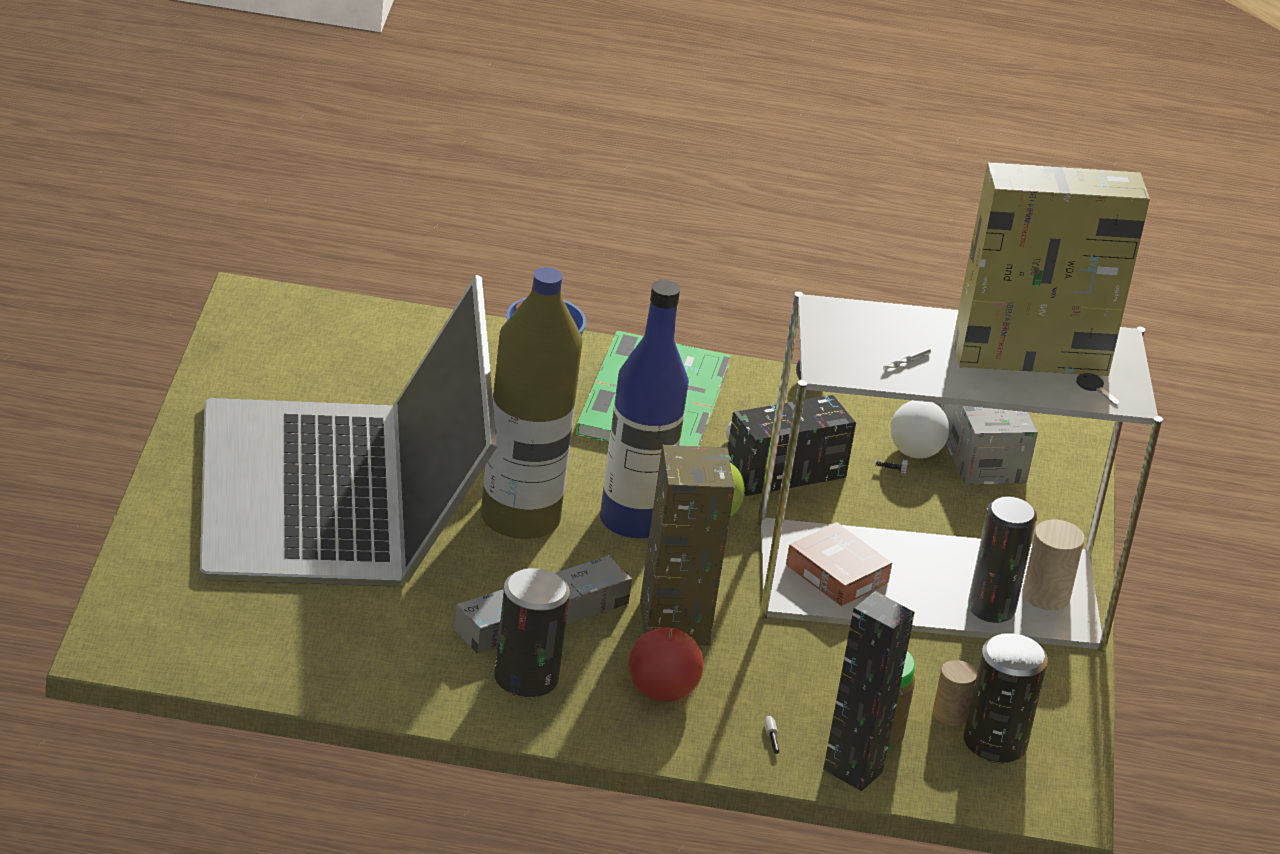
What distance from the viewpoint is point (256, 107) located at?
5645mm

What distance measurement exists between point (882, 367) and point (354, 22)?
8.657ft

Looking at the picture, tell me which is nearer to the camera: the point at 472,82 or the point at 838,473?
the point at 838,473

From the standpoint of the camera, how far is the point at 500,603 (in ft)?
11.449

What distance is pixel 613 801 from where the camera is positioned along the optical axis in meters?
4.318

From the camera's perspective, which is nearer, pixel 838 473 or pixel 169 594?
pixel 169 594

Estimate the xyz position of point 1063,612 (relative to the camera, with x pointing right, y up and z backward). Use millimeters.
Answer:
(456, -200, -3629)

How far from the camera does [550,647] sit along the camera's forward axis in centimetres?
338.9

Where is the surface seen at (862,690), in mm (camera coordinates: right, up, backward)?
(218, -258, -3304)

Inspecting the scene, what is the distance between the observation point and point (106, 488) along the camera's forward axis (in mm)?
4738

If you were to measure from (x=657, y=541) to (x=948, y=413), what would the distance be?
0.545 metres

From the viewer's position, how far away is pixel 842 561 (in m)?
3.611

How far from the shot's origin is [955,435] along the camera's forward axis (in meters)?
3.845

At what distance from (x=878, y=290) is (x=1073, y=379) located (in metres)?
1.935

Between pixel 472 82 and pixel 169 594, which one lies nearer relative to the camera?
pixel 169 594

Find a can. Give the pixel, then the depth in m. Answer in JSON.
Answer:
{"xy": [1002, 559], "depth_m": 3.547}

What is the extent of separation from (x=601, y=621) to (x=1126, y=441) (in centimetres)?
177.1

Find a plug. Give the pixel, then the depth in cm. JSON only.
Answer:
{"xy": [772, 733], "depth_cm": 340.8}

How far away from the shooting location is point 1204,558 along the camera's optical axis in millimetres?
4895
